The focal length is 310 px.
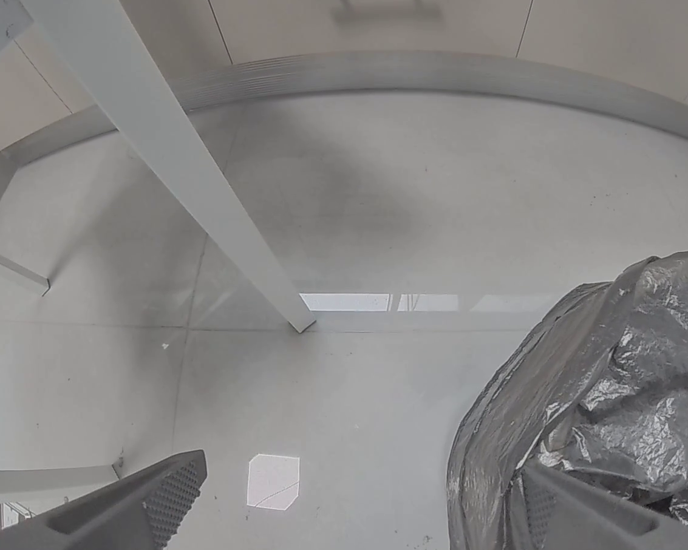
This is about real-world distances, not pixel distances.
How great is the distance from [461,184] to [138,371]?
52.6 centimetres

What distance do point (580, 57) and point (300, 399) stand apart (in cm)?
66.2

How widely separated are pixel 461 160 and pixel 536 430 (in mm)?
468

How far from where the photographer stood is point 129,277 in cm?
43.1

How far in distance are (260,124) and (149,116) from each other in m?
0.492

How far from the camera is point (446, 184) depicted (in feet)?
1.478

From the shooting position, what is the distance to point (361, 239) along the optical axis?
1.376ft

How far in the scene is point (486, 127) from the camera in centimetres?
50.2

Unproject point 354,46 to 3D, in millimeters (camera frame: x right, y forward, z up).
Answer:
(16, 433, 354)

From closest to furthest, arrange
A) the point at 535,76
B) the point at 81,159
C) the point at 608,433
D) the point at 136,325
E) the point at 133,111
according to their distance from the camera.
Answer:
the point at 608,433 < the point at 133,111 < the point at 136,325 < the point at 535,76 < the point at 81,159

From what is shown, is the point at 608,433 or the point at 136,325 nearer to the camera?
the point at 608,433

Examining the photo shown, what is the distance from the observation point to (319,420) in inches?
12.71

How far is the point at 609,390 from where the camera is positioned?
8.2cm

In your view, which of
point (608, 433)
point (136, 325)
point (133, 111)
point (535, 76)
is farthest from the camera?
point (535, 76)

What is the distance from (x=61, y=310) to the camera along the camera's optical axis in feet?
1.380

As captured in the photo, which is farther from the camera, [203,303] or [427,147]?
[427,147]

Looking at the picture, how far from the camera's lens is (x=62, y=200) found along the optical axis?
539mm

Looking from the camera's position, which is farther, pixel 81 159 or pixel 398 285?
pixel 81 159

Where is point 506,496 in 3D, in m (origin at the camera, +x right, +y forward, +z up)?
(0.049, 0.074, -0.065)

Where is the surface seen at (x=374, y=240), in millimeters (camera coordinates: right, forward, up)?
(41, 418, 47)

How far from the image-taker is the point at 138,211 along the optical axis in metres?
0.489

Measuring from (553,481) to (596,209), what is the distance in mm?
519

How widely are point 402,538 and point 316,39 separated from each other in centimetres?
66.4
